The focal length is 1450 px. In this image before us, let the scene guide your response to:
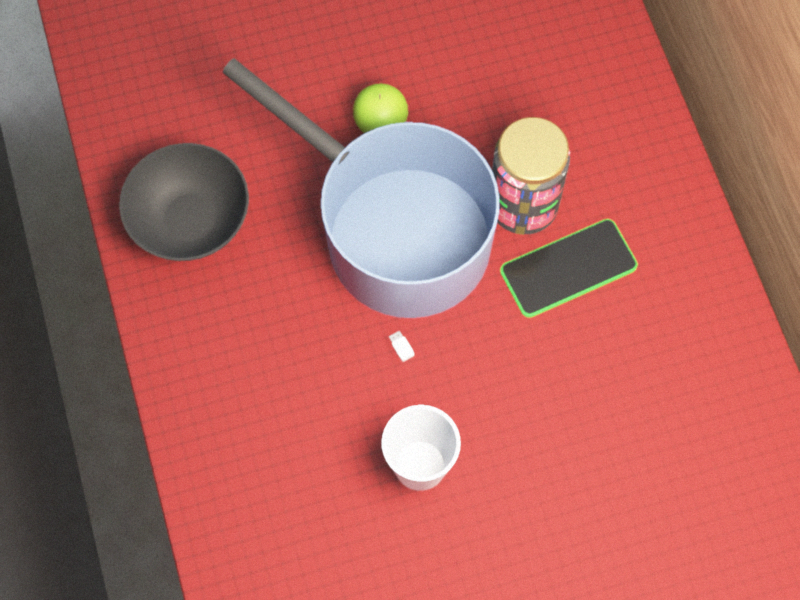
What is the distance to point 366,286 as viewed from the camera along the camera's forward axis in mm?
1633

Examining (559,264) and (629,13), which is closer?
(559,264)

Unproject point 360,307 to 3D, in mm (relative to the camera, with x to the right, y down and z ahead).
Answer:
(-46, 9, 1701)

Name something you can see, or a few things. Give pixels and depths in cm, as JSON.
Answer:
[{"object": "pot", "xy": [398, 209], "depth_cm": 174.2}, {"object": "bowl", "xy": [184, 201], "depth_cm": 174.6}]

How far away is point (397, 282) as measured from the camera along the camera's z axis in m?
1.59

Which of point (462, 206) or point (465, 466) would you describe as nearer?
point (465, 466)

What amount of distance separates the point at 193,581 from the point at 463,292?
44.7 centimetres

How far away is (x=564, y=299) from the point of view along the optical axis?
5.560 ft

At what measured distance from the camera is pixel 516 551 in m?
1.60

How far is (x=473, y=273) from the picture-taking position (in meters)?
1.65

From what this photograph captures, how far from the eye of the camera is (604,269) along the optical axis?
5.604 ft

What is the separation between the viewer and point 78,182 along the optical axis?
2.73m

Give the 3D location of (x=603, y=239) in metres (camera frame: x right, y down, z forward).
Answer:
(0.242, -0.072, 1.722)

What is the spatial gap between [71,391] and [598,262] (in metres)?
1.22

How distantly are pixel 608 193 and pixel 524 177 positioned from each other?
0.640 feet

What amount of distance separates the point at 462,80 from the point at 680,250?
34.6cm

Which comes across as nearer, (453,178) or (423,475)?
(423,475)

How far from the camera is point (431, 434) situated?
161.1cm
